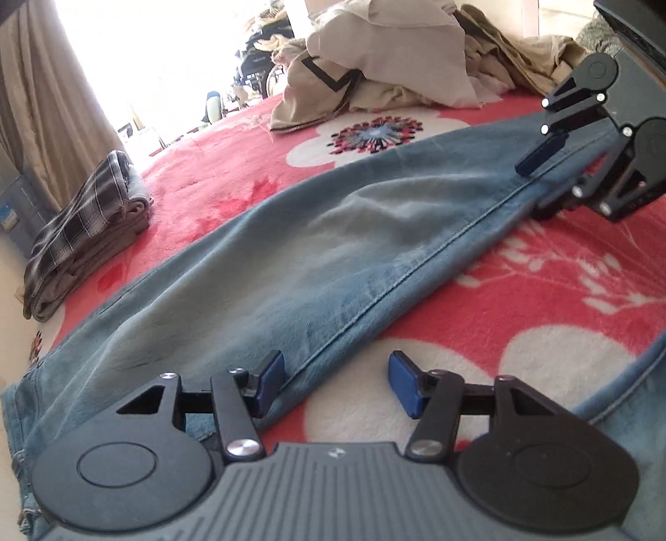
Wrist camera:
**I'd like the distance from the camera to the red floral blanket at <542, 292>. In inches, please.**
As far as I can tell, the red floral blanket at <542, 292> is 6.2 inches from the camera.

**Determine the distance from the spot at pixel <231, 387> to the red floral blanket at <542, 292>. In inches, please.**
The Euclidean distance from the spot at pixel <231, 387> to the red floral blanket at <542, 292> measures 6.8 inches.

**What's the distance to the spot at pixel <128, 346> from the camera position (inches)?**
The scene depth at the spot at pixel <128, 346> is 6.8 inches.

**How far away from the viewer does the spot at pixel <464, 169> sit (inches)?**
The spot at pixel <464, 169> is at a depth of 10.0 inches.

